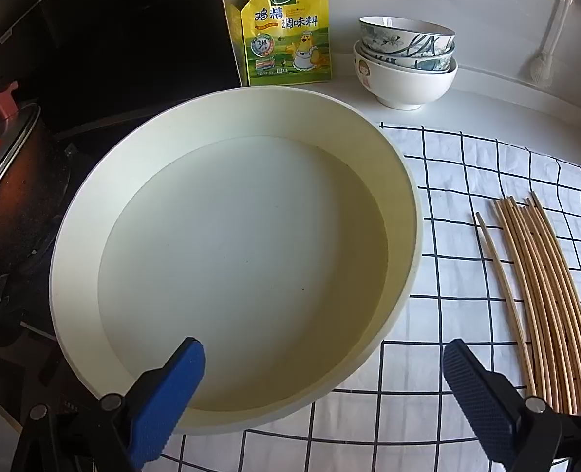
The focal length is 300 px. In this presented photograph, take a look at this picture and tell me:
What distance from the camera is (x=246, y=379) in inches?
7.16

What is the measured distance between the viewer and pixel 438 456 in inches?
5.90

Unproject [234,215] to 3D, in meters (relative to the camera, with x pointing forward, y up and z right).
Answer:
(0.254, 0.018, -0.048)

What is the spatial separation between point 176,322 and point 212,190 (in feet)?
0.410

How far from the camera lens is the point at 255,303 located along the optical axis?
21.1 cm

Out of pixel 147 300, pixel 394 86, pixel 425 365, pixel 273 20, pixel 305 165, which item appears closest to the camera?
pixel 425 365

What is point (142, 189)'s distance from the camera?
28.9 cm

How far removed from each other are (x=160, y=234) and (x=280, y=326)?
0.140 metres

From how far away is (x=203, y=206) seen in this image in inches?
10.38

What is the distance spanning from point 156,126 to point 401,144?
0.259m

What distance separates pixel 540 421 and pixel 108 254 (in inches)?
12.54

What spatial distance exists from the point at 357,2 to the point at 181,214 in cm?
36.4

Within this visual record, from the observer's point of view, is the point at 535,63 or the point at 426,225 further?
the point at 535,63

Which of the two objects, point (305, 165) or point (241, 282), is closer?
point (241, 282)

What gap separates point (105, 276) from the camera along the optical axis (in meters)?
0.238

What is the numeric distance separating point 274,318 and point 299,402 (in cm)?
8.6

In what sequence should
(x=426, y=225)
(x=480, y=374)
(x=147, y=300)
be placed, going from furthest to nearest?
1. (x=426, y=225)
2. (x=147, y=300)
3. (x=480, y=374)

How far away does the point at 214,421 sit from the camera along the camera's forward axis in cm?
13.0

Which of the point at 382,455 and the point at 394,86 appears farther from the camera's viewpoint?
the point at 394,86

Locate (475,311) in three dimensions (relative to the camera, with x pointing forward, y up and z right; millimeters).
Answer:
(204, -60, 150)

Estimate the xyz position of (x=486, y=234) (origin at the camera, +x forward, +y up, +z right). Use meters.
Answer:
(0.234, 0.004, 0.181)

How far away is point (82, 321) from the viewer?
0.621ft

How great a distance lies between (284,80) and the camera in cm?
40.4
